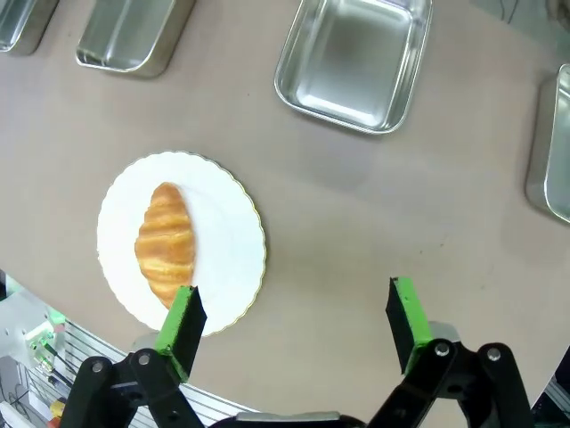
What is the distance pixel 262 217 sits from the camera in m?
0.34

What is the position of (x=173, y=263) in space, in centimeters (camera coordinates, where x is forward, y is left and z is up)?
(33.1, 12.1, -4.6)

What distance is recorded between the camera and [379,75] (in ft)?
1.02

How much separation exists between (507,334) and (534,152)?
0.22 meters

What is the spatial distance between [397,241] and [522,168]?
0.585ft

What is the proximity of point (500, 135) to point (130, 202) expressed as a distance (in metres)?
0.44

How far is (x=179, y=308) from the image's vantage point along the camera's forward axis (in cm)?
11.9

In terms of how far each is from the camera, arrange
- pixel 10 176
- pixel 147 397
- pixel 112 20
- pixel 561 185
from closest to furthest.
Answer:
pixel 147 397 < pixel 561 185 < pixel 112 20 < pixel 10 176

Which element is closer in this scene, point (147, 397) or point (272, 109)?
point (147, 397)

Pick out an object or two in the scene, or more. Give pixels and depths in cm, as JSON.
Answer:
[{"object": "plate", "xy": [227, 241], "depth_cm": 34.1}, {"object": "bread", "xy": [165, 241], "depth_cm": 32.9}]

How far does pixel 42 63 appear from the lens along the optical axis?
365mm

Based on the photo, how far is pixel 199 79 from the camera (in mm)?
337

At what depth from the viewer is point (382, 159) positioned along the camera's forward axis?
0.32 m

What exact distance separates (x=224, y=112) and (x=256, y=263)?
0.17 m

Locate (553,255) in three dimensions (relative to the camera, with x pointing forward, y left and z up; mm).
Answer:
(302, -335, -44)

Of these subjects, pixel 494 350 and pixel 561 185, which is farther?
pixel 561 185

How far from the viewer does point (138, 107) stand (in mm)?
351

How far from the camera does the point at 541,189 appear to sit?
0.27 metres
